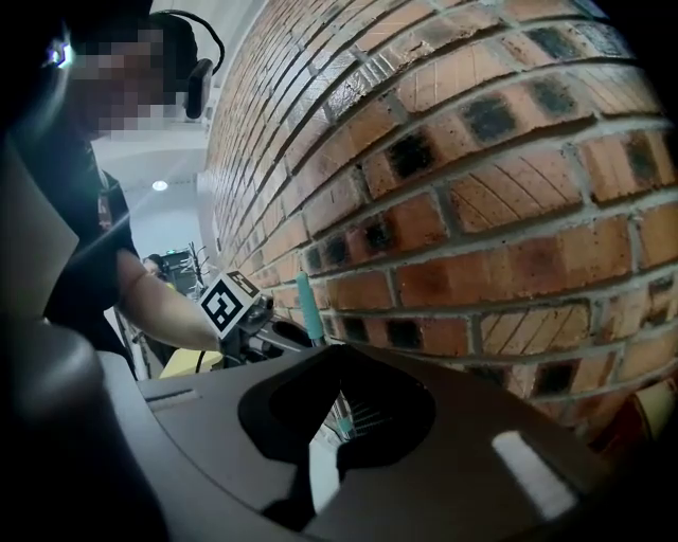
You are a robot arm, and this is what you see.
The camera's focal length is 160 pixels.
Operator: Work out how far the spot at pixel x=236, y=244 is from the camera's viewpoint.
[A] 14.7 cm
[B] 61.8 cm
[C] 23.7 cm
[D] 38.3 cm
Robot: [B]
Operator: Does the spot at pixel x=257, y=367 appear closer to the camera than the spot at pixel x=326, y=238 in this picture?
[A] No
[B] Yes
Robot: [B]
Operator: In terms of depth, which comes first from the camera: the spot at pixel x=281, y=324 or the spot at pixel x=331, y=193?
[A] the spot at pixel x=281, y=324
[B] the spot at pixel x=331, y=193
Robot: [B]
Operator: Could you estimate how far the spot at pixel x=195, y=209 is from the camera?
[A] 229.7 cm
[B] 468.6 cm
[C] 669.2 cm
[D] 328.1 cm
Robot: [A]
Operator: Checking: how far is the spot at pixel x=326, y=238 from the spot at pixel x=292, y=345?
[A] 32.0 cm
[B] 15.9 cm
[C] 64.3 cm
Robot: [B]
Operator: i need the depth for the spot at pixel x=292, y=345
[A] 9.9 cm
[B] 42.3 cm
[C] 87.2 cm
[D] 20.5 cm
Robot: [D]
